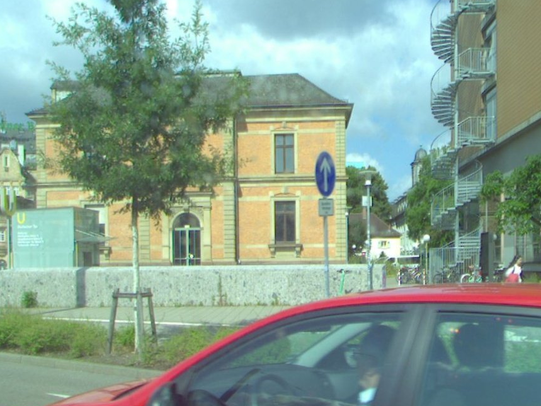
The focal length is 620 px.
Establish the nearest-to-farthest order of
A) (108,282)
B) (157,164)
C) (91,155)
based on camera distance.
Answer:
(157,164) < (91,155) < (108,282)

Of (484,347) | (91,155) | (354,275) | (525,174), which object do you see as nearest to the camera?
(484,347)

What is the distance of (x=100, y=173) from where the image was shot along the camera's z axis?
10739mm

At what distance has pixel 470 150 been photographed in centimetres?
3986

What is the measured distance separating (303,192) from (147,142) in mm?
29235

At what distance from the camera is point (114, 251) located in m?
39.7

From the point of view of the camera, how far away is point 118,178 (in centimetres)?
978

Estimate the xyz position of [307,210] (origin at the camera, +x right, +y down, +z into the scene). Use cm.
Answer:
(233, 48, 3924)

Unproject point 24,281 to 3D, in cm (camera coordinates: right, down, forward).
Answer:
(-911, 278, 2260)

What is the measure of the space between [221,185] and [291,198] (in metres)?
28.0

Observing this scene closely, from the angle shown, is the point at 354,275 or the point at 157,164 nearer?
the point at 157,164

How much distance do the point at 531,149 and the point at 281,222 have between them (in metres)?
18.7

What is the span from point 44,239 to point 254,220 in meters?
13.4

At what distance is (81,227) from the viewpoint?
3133 cm

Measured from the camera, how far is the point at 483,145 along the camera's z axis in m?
35.9

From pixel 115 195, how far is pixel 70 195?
103 feet

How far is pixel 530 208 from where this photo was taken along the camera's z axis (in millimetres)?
25604

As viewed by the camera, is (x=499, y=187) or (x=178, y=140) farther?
(x=499, y=187)

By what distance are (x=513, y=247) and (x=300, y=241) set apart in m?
12.7

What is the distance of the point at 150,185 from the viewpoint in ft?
32.8

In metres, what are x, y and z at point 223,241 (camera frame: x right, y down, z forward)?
(-2.93, 2.36, 38.63)

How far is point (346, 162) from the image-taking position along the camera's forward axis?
39.4 m

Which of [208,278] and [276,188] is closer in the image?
[208,278]
